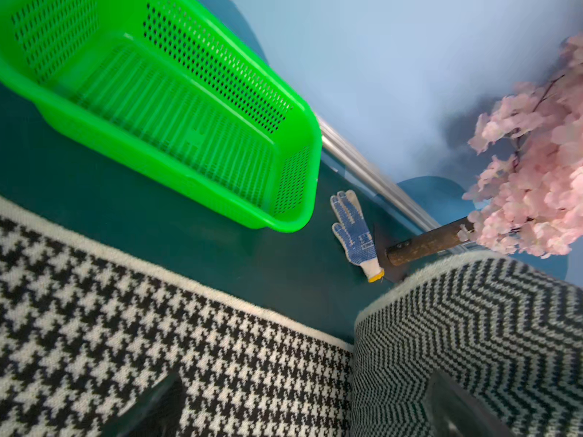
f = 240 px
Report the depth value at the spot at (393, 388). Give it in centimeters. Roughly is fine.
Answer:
The depth is 27cm.
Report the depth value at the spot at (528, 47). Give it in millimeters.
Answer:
The spot at (528, 47) sits about 377mm away.
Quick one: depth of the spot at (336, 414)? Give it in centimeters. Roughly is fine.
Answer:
Roughly 38cm.
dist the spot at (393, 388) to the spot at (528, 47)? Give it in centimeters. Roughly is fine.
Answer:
Around 52cm.
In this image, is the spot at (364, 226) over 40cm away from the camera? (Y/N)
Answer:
Y
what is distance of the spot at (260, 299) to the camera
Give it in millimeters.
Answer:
380mm from the camera.
